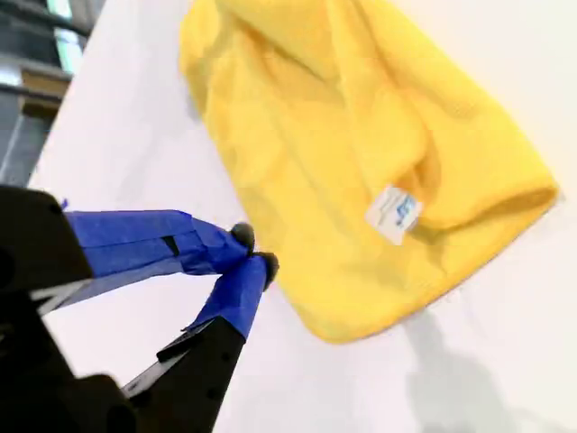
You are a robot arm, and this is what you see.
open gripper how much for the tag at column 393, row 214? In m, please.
0.03 m
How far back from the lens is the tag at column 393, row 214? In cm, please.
25 cm
